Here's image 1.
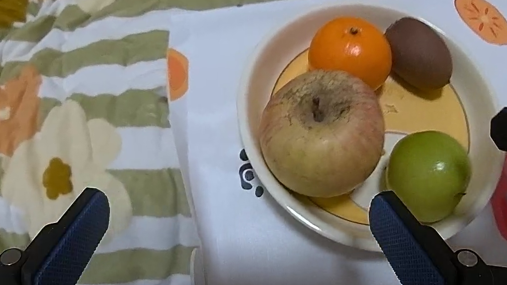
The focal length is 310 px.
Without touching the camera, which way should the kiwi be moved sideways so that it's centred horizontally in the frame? left
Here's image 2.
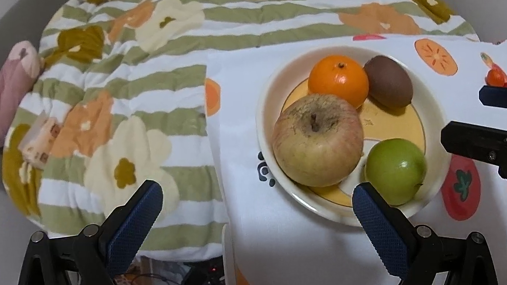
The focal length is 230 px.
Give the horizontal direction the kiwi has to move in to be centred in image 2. left
